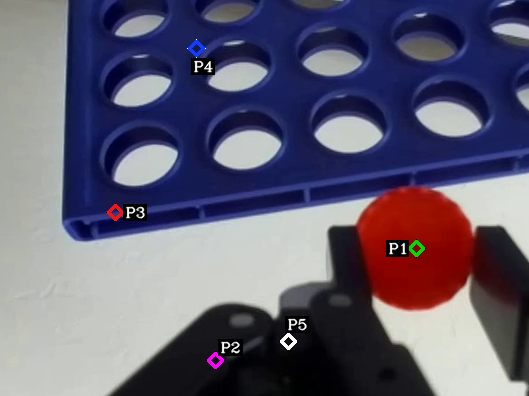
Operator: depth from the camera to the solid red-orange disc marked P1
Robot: Roughly 0.159 m
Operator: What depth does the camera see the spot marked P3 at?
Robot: Roughly 0.202 m
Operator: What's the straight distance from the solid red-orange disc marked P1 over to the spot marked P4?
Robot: Roughly 0.115 m
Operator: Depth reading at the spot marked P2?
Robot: Roughly 0.108 m
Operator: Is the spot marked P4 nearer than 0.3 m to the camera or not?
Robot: Yep
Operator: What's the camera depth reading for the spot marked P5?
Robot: Roughly 0.122 m
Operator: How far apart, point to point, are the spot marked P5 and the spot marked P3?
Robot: Roughly 0.096 m
